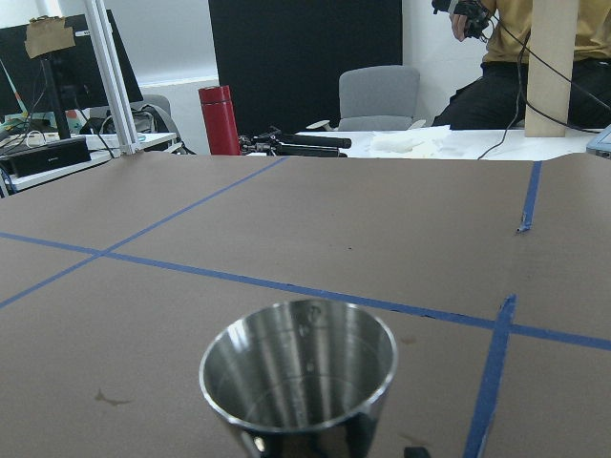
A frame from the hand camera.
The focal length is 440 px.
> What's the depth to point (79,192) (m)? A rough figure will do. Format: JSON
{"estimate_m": 0.7}
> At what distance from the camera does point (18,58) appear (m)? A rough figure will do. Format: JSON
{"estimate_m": 1.7}
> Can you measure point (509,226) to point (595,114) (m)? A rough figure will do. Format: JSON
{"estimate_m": 1.1}
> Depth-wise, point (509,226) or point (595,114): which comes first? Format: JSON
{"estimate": "point (509,226)"}
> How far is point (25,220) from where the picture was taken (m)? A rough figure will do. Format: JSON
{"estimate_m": 0.6}
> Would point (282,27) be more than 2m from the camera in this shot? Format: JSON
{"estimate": true}
